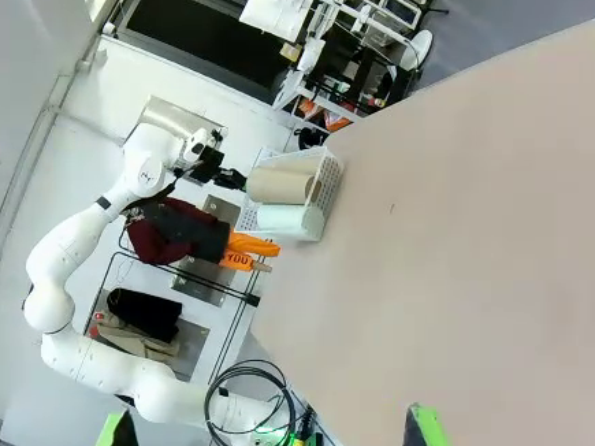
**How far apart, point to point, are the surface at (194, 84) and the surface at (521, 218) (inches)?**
About 173.6 in

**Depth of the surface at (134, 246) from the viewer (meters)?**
About 3.817 m

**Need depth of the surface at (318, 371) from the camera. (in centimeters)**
About 82.1 cm

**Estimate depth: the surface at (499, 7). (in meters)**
About 2.475 m

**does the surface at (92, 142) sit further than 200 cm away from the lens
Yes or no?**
Yes

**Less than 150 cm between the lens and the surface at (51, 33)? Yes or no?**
No

